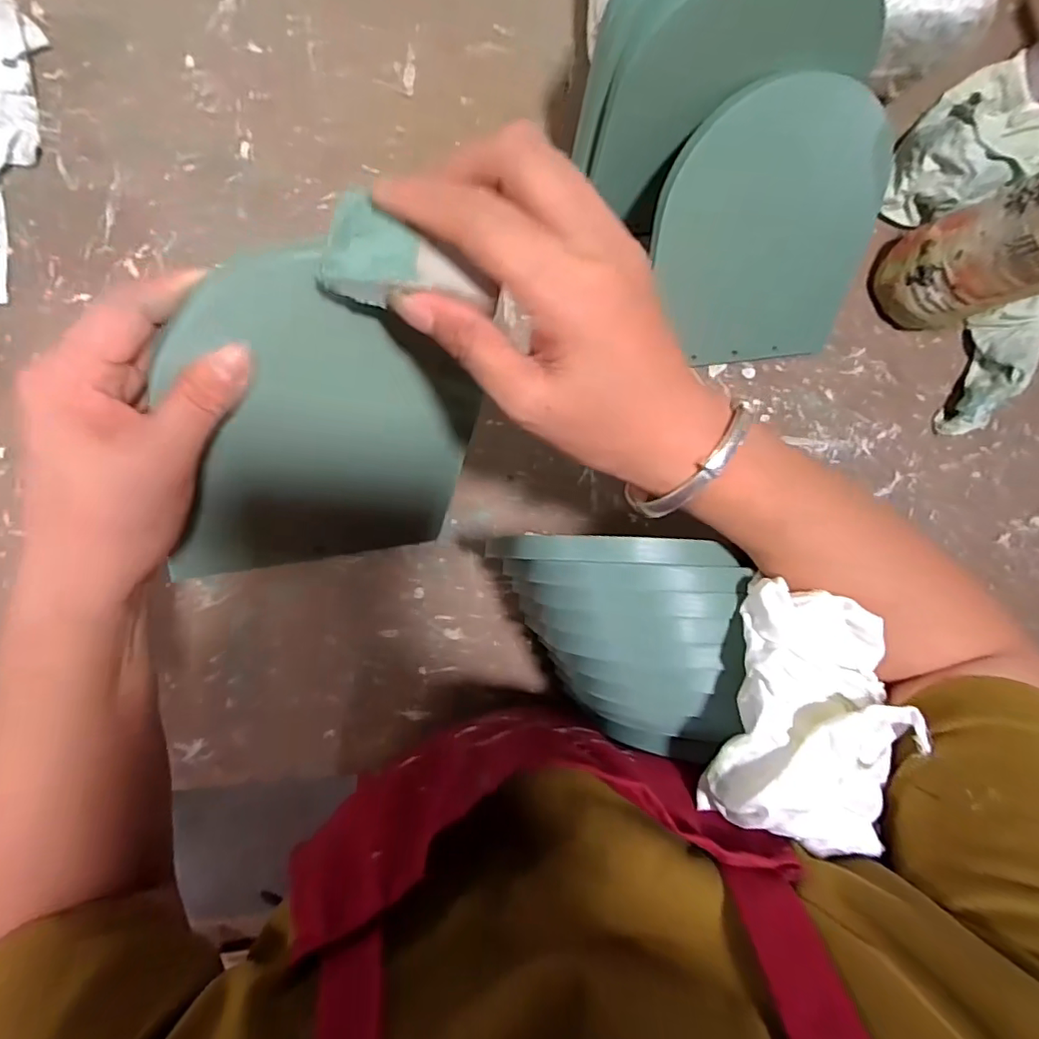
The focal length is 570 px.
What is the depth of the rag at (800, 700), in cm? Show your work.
Edge pixels: (856, 601), (798, 844)
Physical size ≈ 11.0 cm
Apparent size = √((856 − 798)² + (844 − 601)²) = 250 px
Distance = focal length × physical size / apparent size = 570 × 11.0 / 250 = 25.1 cm
